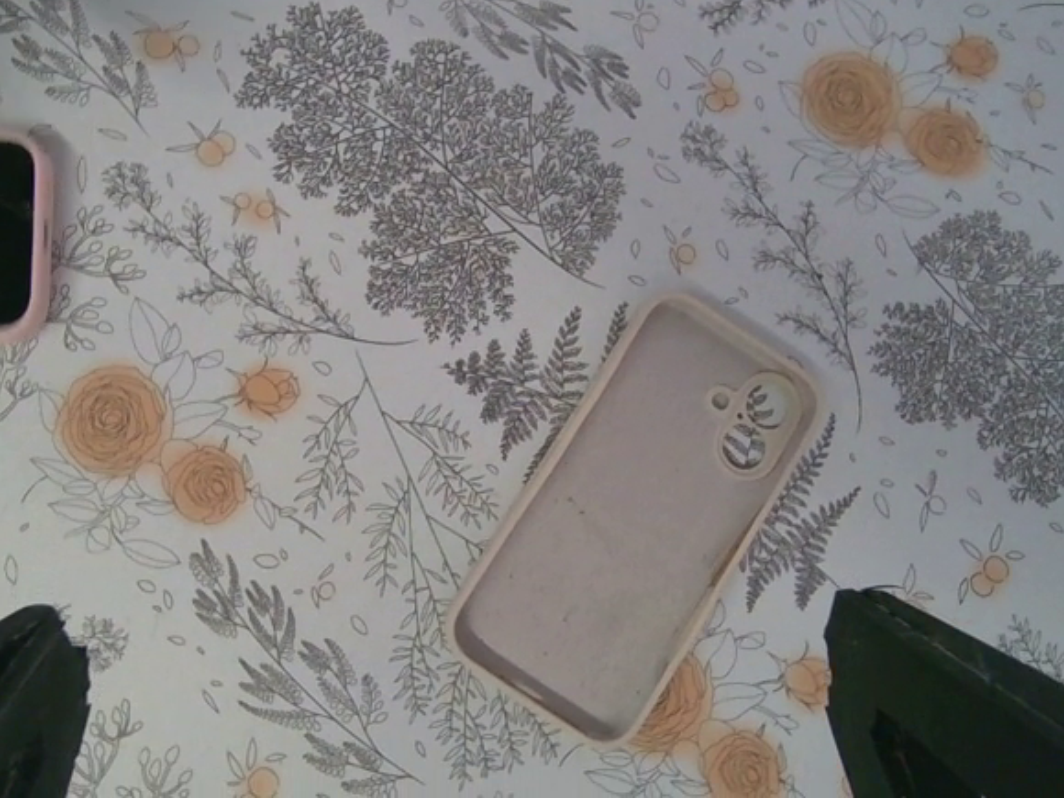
Edge to edge, the phone case at (584, 604) spans 7.6 centimetres.
In this image, the depth of the phone case at (584, 604) is roughly 27.9 centimetres.
Lengthwise, the phone case at (584, 604) comes in at around 15.5 centimetres.
